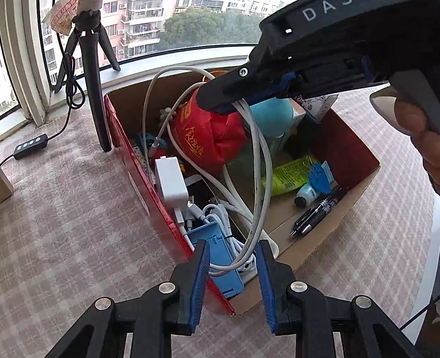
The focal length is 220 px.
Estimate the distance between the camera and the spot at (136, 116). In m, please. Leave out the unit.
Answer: 0.248
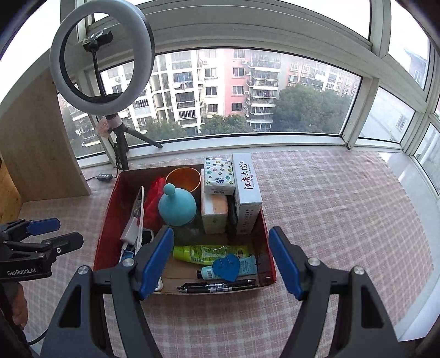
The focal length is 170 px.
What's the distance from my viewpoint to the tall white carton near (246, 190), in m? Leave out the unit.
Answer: 0.266
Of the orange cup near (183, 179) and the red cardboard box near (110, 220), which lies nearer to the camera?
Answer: red cardboard box
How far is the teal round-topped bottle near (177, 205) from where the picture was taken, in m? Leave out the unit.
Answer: 0.251
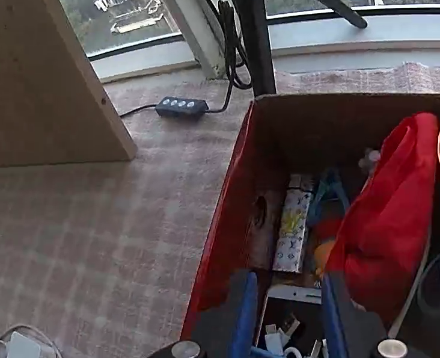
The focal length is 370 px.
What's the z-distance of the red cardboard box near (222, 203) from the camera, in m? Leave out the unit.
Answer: 0.200
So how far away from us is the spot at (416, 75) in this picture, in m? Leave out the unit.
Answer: 0.287
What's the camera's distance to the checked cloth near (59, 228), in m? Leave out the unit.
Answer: 0.382
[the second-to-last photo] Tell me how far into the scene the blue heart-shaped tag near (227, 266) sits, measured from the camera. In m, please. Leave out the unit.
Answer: 0.277
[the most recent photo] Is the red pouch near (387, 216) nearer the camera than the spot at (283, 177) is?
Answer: Yes
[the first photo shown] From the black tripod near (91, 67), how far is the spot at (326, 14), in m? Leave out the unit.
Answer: 0.234
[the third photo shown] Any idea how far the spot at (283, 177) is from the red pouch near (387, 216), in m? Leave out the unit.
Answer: 0.133
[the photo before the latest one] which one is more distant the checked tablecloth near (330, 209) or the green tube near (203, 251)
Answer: checked tablecloth
